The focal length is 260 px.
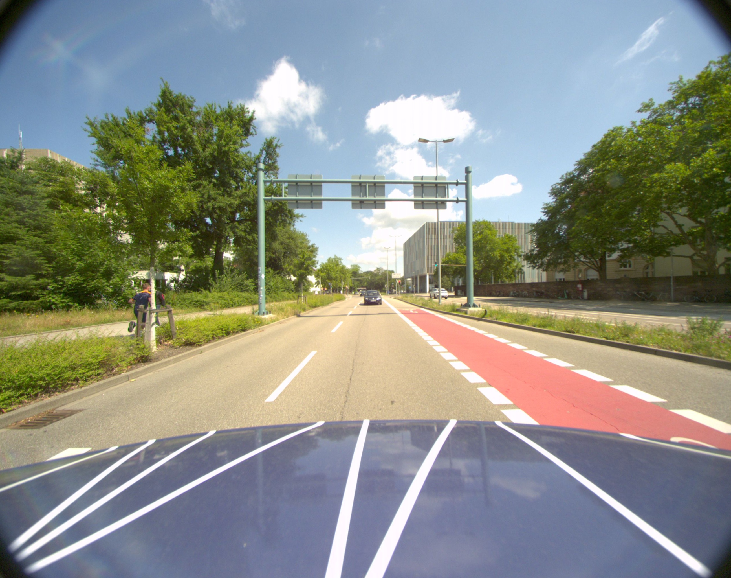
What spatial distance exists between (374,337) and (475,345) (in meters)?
3.33

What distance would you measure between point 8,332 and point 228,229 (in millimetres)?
14858

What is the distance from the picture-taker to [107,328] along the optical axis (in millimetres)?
10493

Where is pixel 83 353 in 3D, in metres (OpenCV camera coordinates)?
(-5.39, 1.17, 4.88)

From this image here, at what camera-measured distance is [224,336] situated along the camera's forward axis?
8371 mm

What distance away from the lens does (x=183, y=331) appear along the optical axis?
296 inches

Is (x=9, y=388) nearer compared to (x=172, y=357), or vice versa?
(x=9, y=388)

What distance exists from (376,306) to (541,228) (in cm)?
2110

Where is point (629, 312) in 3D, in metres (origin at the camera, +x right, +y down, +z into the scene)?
(17.97, 1.39, 17.60)

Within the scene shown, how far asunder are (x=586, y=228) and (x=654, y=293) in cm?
895

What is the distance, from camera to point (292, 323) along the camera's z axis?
13524mm

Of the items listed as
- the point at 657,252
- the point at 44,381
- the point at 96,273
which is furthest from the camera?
the point at 657,252

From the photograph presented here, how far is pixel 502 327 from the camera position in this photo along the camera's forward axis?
9.51 m

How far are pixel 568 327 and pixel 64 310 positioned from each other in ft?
69.6

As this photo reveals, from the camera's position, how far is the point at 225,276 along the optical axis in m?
23.8

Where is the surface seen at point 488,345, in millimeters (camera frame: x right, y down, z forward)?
(3313, 1442, 6979)

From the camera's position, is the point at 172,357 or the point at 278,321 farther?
the point at 278,321

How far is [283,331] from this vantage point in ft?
35.1

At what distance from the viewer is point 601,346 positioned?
606 cm

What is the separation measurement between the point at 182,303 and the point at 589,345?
20405 millimetres

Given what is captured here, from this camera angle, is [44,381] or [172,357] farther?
[172,357]

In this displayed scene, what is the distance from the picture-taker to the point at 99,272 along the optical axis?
526 inches

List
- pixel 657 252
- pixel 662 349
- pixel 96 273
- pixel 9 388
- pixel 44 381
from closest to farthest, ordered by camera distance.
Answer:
pixel 9 388, pixel 44 381, pixel 662 349, pixel 96 273, pixel 657 252
